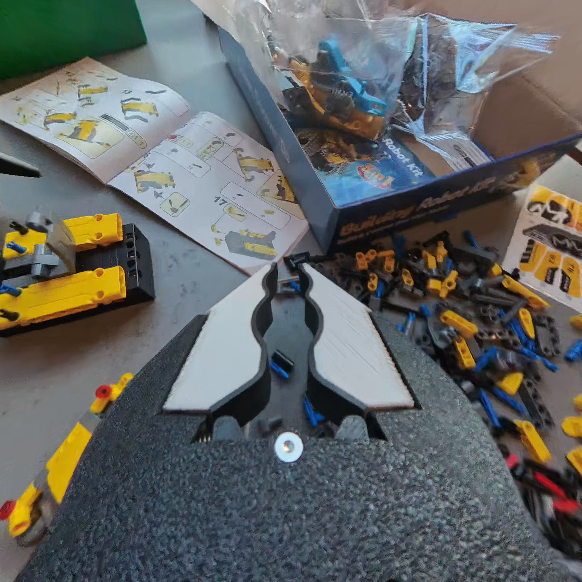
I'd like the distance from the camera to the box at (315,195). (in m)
0.186 m
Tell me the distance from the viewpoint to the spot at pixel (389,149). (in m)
0.258 m
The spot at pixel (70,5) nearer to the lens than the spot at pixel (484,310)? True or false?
false
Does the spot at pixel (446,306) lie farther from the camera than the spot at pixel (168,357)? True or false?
true
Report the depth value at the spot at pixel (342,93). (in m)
0.220 m
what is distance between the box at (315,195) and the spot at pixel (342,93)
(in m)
0.114 m
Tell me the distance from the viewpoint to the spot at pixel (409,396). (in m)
0.066 m
